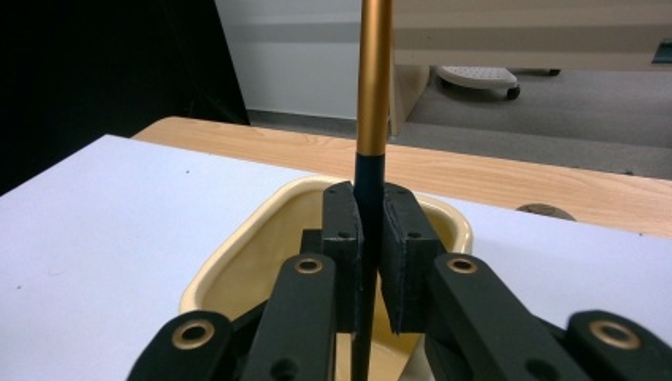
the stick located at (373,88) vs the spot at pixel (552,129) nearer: stick located at (373,88)
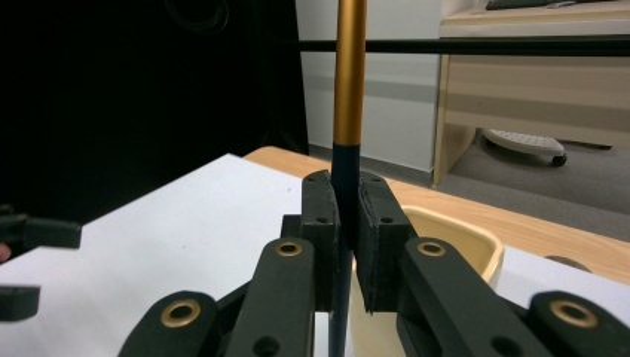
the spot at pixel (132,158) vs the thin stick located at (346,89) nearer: thin stick located at (346,89)
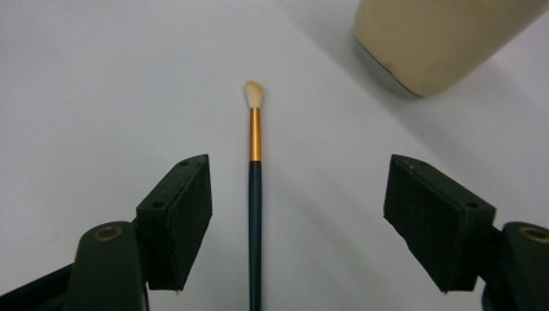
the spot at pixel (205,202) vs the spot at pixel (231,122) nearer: spot at pixel (205,202)
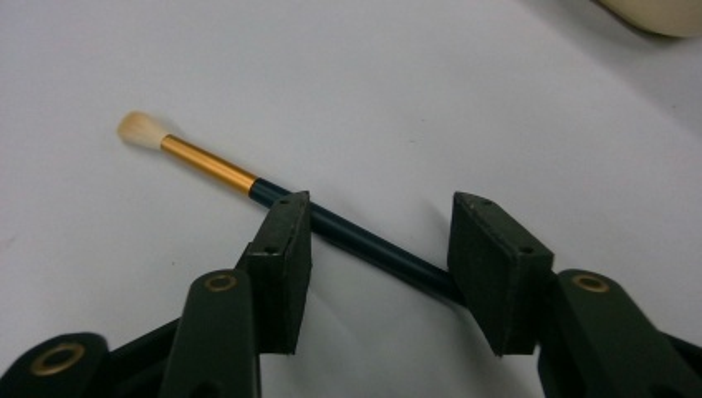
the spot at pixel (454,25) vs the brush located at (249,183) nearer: brush located at (249,183)
